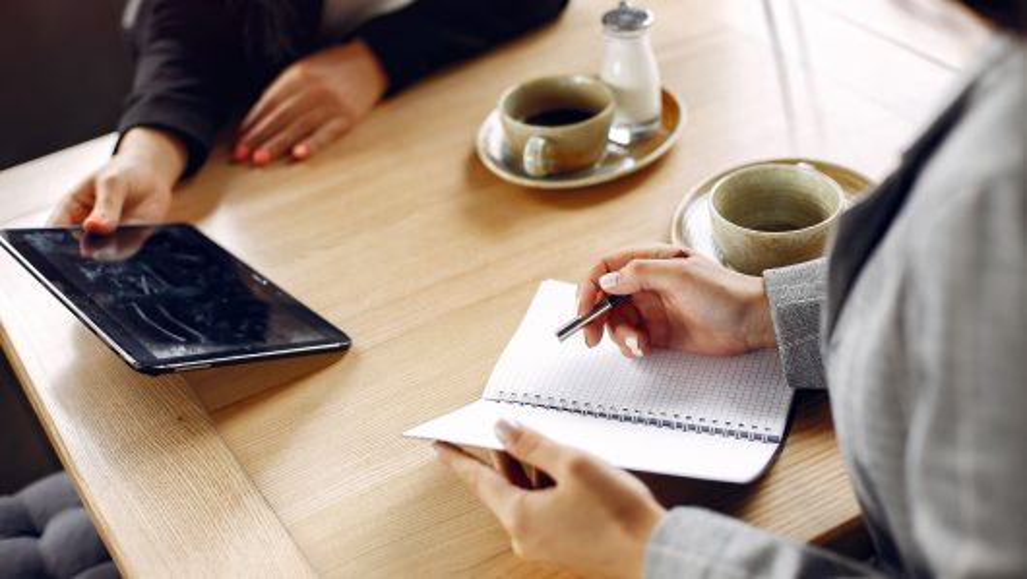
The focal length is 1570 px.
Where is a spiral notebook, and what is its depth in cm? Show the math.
Location: (630, 401)
Edge pixels: (405, 432), (785, 425)
Size in the image = √((785 - 405)² + (432 - 425)²) = 380 px
True size ≈ 23.7 cm
Distance = focal length × true size / size in the image = 1570 × 23.7 / 380 = 97.9 cm
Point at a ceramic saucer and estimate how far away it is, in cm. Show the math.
Location: (591, 175)
Edge pixels: (485, 165), (677, 140)
Size in the image = √((677 - 485)² + (165 - 140)²) = 194 px
True size ≈ 15.4 cm
Distance = focal length × true size / size in the image = 1570 × 15.4 / 194 = 124.6 cm
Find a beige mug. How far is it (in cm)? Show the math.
Location: (774, 215)
Edge pixels: (714, 233), (843, 196)
Size in the image = √((843 - 714)² + (233 - 196)²) = 134 px
True size ≈ 9.2 cm
Distance = focal length × true size / size in the image = 1570 × 9.2 / 134 = 107.8 cm
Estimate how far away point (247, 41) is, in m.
1.43
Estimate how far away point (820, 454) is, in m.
0.94
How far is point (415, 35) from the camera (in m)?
1.40
